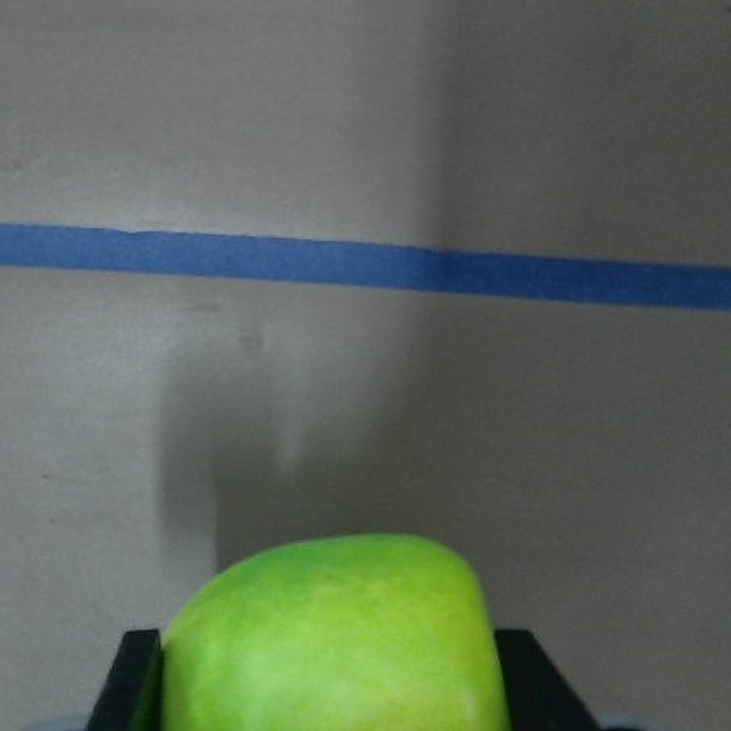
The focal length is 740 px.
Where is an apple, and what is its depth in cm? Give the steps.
Location: (330, 654)
Opposite edges: (164, 652), (495, 652)
Apparent span = 495 - 164 = 331 px
Real span ≈ 6.4 cm
Depth = focal length × real span / apparent span = 740 × 6.4 / 331 = 14.3 cm
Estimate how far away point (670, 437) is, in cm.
18.1
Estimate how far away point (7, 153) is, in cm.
17.5
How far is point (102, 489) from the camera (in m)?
0.19
